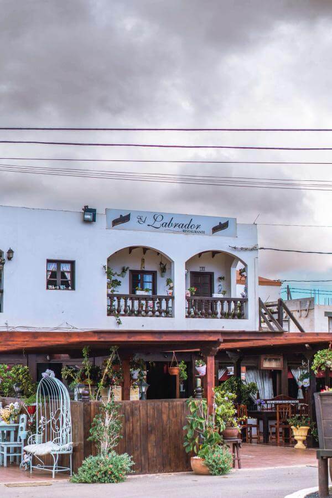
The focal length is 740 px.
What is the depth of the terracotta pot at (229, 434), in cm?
1305.5
